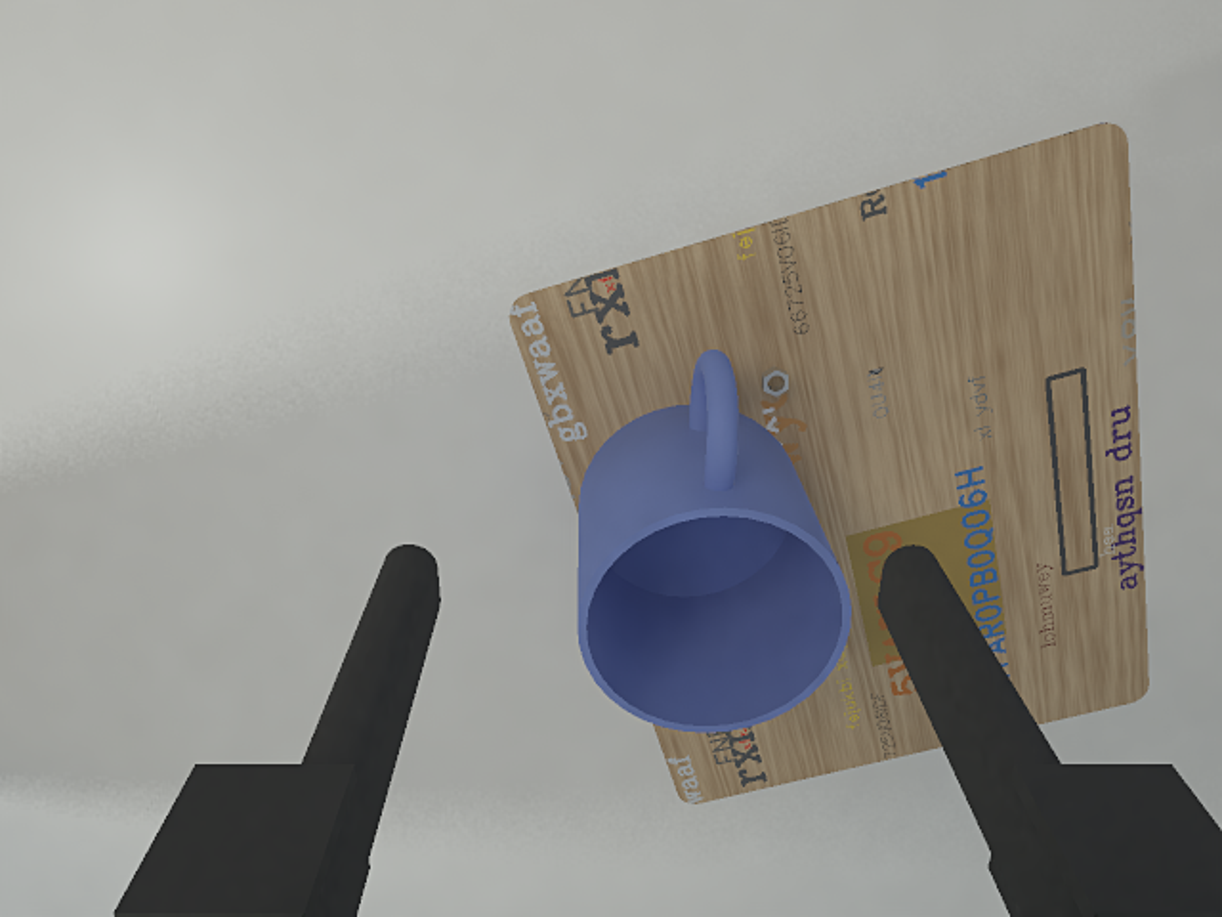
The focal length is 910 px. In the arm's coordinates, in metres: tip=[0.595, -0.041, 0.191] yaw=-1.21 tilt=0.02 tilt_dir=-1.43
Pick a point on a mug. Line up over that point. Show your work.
Mug: at (705, 583)
Going straight down, the gripper lands at: (621, 291)
Error right in the picture: about 0.036 m
Error up in the picture: about -0.127 m
Picture right, in the arm's axes = (cos(yaw), sin(yaw)) = (cos(-1.21), sin(-1.21)) = (0.353, -0.936)
Picture up, in the arm's axes = (-sin(yaw), cos(yaw)) = (0.936, 0.353)
Move = error right * picture right + error up * picture up = 0.036 * (0.353, -0.936) + (-0.127) * (0.936, 0.353) = (-0.106, -0.079) m
New position = tip + move = (0.595, -0.041) + (-0.106, -0.079) = (0.489, -0.120) m
Distance to move = sqrt((-0.106)^2 + (-0.079)^2) = 0.132 m
Lined up before the move (within 0.02 m)? 0.132 >= 0.02, so no
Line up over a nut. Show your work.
Nut: at (776, 388)
Going straight down, the gripper lands at: (621, 291)
Error right in the picture: about 0.060 m
Error up in the picture: about -0.039 m
Picture right, in the arm's axes = (cos(yaw), sin(yaw)) = (cos(-1.21), sin(-1.21)) = (0.353, -0.936)
Picture up, in the arm's axes = (-sin(yaw), cos(yaw)) = (0.936, 0.353)
Move = error right * picture right + error up * picture up = 0.060 * (0.353, -0.936) + (-0.039) * (0.936, 0.353) = (-0.015, -0.070) m
New position = tip + move = (0.595, -0.041) + (-0.015, -0.070) = (0.580, -0.111) m
Distance to move = sqrt((-0.015)^2 + (-0.070)^2) = 0.072 m
Lined up before the move (within 0.02 m)? 0.072 >= 0.02, so no
